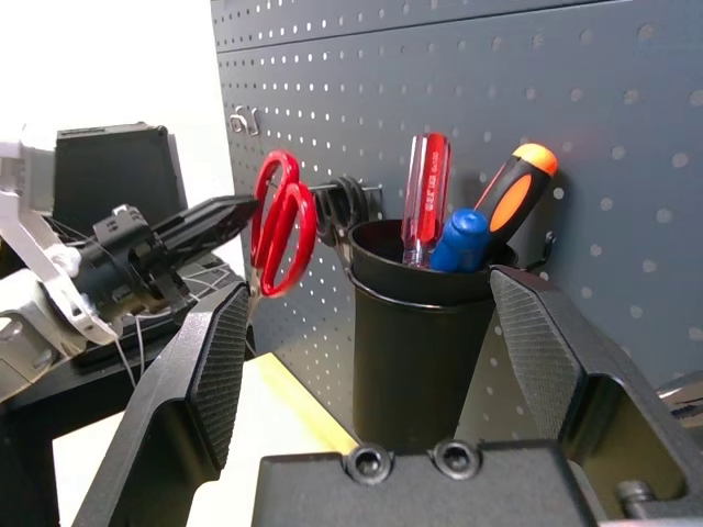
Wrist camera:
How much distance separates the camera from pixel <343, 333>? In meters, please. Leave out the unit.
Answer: 0.446
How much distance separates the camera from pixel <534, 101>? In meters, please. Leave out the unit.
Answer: 0.209
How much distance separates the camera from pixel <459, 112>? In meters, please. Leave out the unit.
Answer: 0.248
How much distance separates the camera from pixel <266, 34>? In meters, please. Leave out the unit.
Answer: 0.411
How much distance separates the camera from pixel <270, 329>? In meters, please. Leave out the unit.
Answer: 0.615
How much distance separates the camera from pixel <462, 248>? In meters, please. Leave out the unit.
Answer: 0.168
